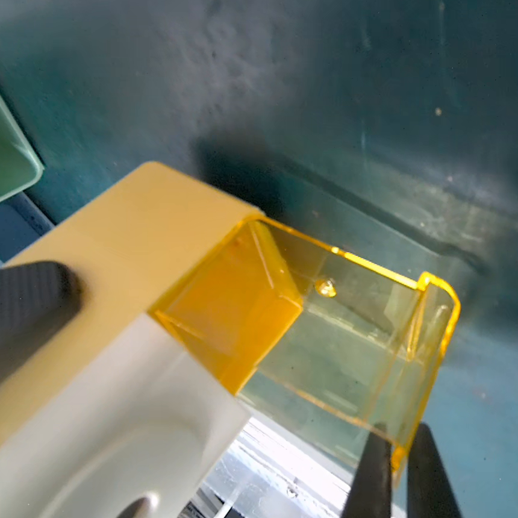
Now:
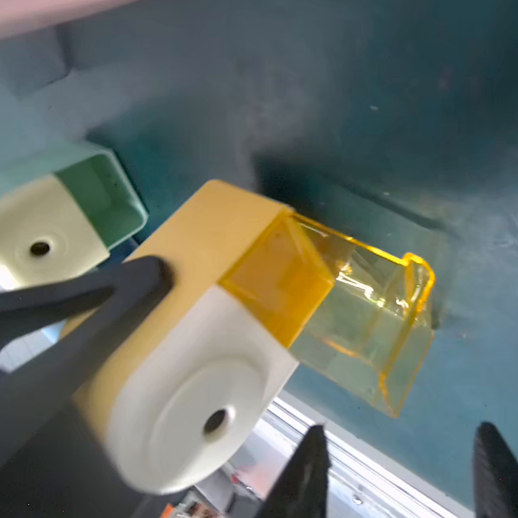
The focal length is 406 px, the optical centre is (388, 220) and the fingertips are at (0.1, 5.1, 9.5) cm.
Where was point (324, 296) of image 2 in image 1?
[291, 323]
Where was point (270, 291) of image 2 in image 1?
[221, 324]
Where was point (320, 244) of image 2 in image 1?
[293, 256]
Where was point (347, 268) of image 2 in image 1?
[328, 289]
